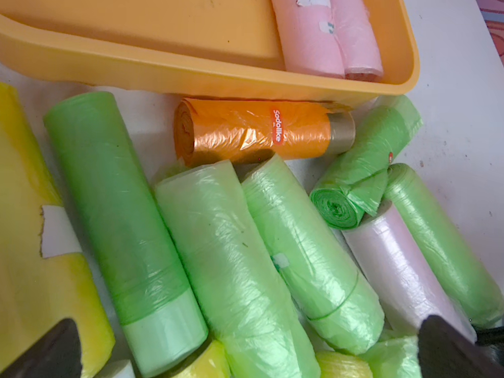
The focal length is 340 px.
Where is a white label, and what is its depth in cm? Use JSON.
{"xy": [58, 241], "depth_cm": 16.3}
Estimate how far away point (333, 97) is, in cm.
27.3
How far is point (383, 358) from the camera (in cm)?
24.2
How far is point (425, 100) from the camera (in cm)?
43.2
